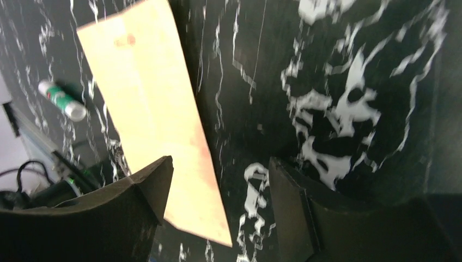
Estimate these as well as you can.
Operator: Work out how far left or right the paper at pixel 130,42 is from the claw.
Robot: 7.3 centimeters left
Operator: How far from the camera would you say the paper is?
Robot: 19.0 centimeters
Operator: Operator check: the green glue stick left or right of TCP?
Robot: left
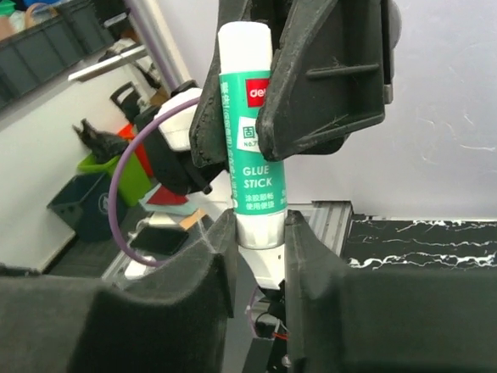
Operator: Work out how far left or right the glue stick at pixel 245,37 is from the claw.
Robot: 0.4 centimeters left
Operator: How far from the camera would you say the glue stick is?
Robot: 11.9 centimeters
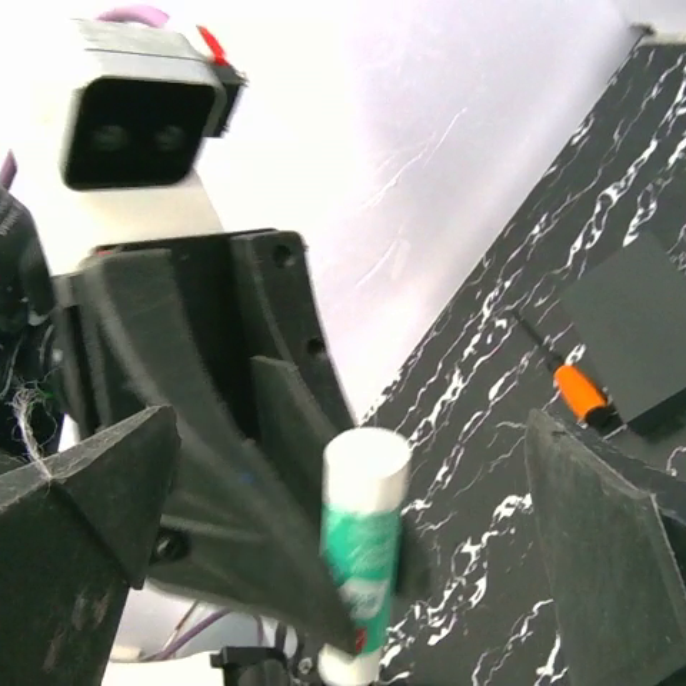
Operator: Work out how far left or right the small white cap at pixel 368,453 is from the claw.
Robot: 0.5 centimeters right
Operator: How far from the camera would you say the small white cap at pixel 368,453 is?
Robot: 14.8 centimeters
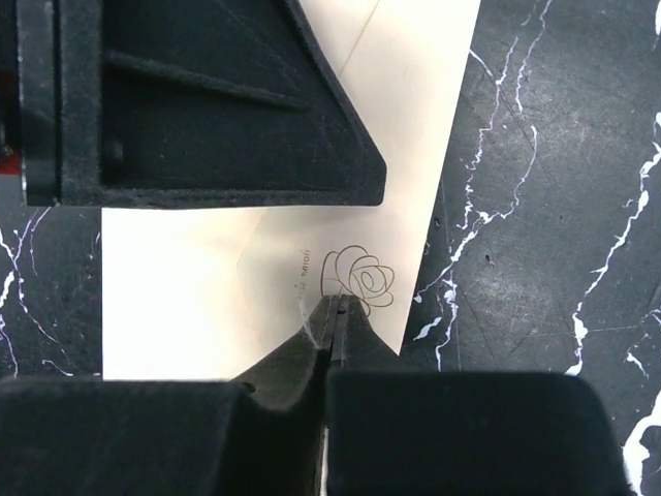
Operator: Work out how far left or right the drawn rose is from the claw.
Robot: 0.6 centimeters right
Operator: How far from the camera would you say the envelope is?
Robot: 15.5 centimeters
